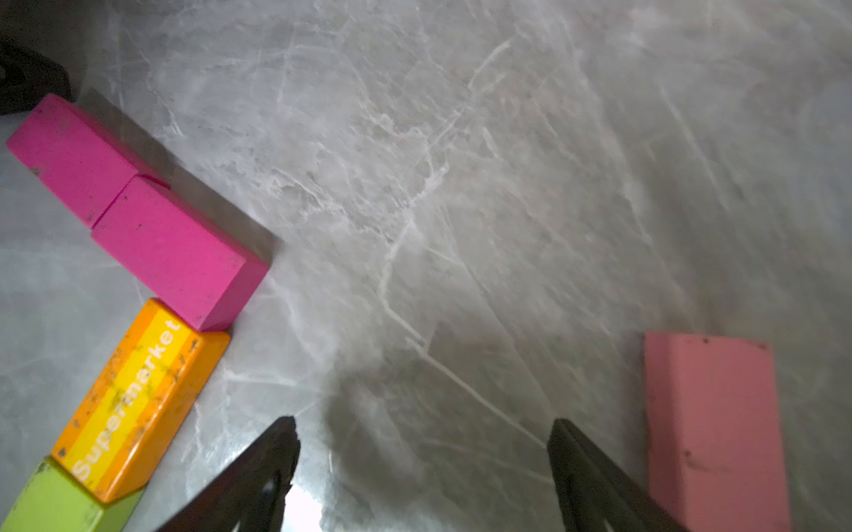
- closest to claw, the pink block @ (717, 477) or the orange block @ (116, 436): the pink block
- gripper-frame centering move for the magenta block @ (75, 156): left by 14.2 centimeters; up by 7.1 centimeters
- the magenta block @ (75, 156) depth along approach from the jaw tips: 6.3 centimeters
